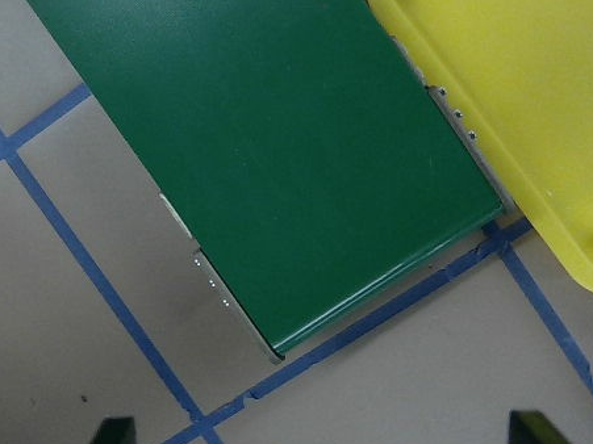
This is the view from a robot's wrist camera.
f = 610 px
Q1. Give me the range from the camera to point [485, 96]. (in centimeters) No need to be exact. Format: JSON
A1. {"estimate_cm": 39}

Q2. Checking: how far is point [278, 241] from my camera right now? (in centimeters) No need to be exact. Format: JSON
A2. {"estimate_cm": 34}

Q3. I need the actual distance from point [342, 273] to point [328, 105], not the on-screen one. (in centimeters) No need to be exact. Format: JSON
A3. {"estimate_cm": 9}

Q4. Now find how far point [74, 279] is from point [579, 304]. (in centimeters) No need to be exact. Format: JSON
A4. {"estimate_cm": 34}

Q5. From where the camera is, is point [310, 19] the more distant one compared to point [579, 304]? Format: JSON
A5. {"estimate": false}

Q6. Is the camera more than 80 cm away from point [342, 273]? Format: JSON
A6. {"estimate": false}

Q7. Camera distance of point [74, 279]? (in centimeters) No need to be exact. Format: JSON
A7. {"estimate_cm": 42}

